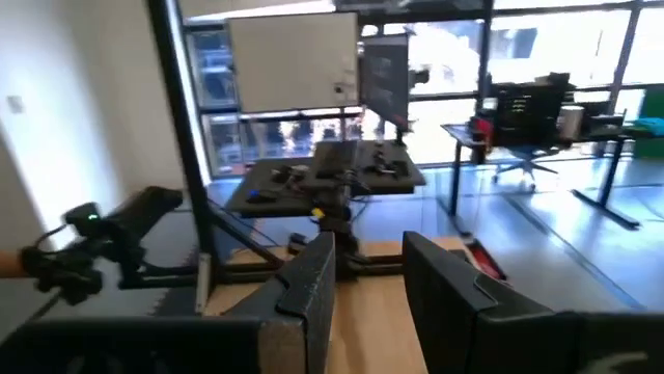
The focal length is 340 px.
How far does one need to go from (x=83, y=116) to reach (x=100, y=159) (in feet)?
1.40

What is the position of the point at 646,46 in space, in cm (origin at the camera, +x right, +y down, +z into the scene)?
(333.1, -152.8, 359.5)

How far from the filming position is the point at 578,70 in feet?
12.25

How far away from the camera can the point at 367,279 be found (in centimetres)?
96.3

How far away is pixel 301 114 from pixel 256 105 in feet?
1.71

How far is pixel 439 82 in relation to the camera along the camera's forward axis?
386.1 cm

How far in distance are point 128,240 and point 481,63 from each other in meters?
3.90

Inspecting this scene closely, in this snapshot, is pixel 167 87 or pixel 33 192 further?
pixel 33 192

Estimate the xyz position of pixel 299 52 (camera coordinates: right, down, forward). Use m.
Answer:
(-0.385, -1.348, 3.336)

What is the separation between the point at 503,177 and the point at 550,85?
1.80m

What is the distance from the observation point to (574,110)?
2439mm

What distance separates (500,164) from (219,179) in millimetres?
3404

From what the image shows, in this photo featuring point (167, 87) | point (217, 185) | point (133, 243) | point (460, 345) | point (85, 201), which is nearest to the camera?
point (460, 345)

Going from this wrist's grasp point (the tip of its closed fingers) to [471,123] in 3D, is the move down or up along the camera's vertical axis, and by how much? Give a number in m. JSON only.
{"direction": "up", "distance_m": 0.557}

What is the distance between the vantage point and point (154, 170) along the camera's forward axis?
12.132ft

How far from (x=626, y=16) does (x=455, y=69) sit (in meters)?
1.79

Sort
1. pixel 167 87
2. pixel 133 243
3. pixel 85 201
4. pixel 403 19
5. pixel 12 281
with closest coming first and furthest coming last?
pixel 167 87, pixel 133 243, pixel 12 281, pixel 85 201, pixel 403 19

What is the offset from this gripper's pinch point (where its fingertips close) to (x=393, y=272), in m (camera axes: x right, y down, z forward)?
(0.152, 0.229, 0.872)

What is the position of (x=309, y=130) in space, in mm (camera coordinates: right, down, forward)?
(-324, -661, 3860)

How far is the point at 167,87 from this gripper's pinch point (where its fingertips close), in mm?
792

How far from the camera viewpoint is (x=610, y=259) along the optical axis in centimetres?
240.0

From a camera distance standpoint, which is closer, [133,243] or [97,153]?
[133,243]

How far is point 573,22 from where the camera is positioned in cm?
356.2

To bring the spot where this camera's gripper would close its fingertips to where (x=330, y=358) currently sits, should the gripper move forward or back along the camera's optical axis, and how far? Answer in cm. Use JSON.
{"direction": "forward", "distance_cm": 61.3}

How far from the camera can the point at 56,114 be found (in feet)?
9.37

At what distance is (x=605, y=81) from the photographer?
3766mm

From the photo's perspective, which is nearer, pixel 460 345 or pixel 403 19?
pixel 460 345
